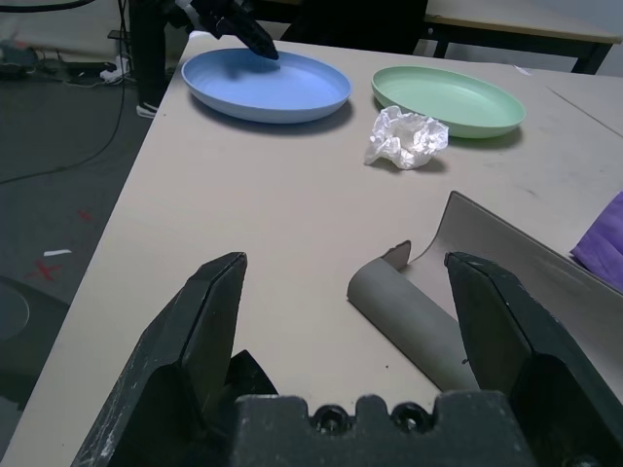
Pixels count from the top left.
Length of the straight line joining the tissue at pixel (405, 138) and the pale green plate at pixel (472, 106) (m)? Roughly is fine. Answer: ~0.21 m
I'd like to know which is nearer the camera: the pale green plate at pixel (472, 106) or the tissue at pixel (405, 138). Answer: the tissue
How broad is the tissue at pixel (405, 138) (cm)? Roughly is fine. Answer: ~6 cm
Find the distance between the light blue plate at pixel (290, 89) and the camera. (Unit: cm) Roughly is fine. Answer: ~48 cm
